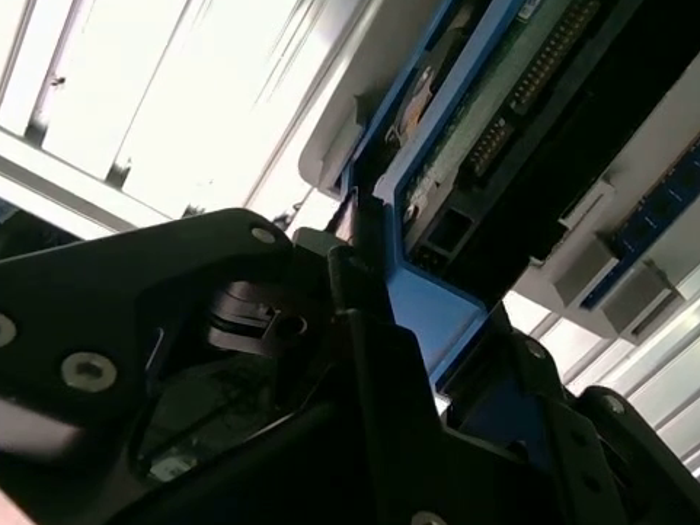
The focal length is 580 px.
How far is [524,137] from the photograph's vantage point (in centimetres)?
11.7

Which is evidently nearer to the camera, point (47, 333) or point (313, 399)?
point (47, 333)

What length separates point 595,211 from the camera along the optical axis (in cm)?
27.7

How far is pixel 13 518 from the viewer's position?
0.202 ft

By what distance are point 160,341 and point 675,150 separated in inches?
10.37

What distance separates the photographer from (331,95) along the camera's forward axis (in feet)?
0.868

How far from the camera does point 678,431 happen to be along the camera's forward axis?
37.1 centimetres

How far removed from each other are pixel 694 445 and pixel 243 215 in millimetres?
393

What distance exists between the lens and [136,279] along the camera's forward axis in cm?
8.7

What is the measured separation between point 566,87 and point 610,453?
0.072m

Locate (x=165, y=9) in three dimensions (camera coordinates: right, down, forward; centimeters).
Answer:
(-7.9, -10.8, 25.3)

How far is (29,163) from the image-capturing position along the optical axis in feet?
0.939

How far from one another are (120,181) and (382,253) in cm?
20.5

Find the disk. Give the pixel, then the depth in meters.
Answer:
[537,71], 0.114 meters

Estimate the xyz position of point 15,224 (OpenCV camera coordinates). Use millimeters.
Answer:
(-683, -77, 1202)

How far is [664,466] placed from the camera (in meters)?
0.103

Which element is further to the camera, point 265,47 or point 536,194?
point 265,47

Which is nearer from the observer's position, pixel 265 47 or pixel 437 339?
pixel 437 339
